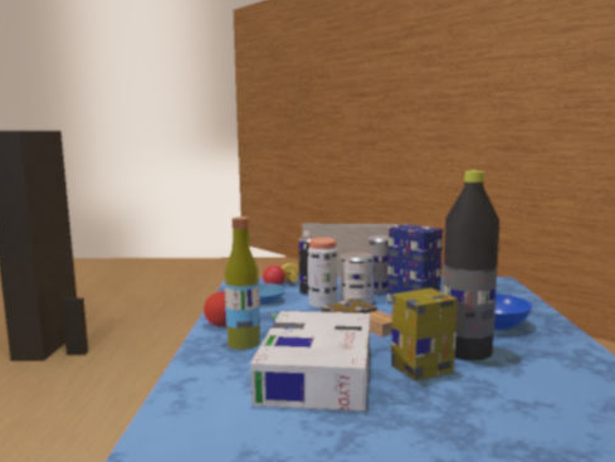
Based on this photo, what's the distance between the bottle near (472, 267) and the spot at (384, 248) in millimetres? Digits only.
400

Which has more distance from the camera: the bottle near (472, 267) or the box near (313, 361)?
bottle

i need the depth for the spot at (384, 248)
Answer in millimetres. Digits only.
1300

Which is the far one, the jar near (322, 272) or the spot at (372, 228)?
spot at (372, 228)

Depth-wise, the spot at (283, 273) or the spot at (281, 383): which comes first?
spot at (281, 383)

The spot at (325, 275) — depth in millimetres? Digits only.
1204

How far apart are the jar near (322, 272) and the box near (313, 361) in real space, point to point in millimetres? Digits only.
430

